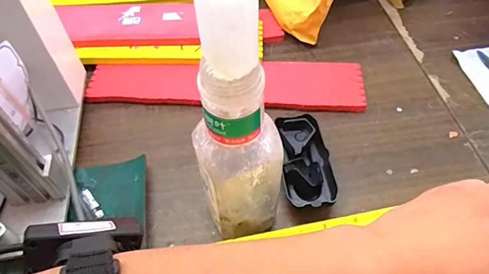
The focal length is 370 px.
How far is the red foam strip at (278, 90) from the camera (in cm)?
47.4
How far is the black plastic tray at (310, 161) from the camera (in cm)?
39.0
